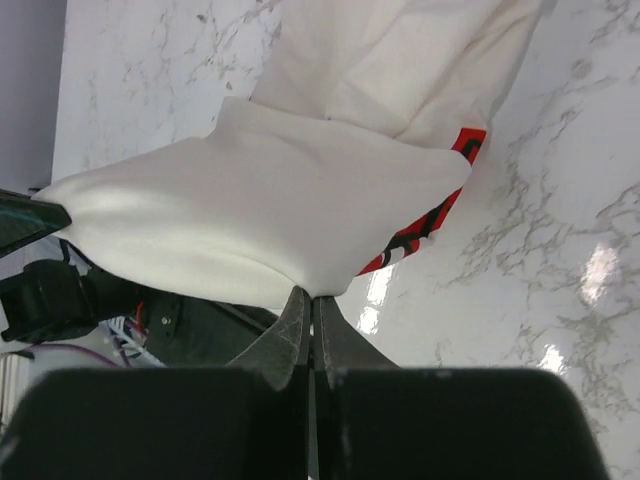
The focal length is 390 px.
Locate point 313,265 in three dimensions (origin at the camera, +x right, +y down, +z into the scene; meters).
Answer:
(-0.002, 0.009, 0.138)

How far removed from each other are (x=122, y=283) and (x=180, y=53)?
0.956ft

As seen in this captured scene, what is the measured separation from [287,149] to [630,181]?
0.230 metres

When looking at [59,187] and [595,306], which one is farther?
[595,306]

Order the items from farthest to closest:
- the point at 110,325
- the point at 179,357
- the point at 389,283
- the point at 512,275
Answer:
1. the point at 110,325
2. the point at 179,357
3. the point at 389,283
4. the point at 512,275

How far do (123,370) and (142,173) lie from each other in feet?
0.660

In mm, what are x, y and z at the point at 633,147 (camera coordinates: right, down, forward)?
(207, -61, 254)

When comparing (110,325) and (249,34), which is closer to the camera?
(249,34)

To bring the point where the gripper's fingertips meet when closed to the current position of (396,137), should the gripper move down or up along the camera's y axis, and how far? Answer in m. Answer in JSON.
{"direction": "up", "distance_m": 0.104}

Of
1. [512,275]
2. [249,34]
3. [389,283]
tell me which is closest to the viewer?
[512,275]

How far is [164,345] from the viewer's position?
0.509 metres

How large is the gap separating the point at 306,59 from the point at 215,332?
12.41 inches

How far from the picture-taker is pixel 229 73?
421mm

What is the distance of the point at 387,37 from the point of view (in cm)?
30.6

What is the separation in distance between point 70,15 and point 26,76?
124mm

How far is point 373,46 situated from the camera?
32.1 centimetres

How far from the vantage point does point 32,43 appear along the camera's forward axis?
1.939 ft

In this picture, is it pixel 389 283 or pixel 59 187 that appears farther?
pixel 389 283

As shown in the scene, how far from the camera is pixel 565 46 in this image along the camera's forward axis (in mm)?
268

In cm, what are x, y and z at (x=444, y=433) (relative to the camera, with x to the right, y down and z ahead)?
(1.0, 1.5, 3.1)

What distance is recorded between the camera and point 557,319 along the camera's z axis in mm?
285

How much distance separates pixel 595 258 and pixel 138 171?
303 millimetres

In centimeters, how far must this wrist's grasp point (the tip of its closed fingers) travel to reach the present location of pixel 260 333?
30.5

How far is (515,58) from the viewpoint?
0.926 ft

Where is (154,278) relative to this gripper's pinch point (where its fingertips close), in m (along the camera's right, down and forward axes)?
(-0.074, -0.003, 0.032)

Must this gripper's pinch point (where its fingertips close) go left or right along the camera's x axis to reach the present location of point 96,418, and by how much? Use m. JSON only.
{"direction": "left", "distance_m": 0.016}

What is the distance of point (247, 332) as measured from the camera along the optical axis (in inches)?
17.32
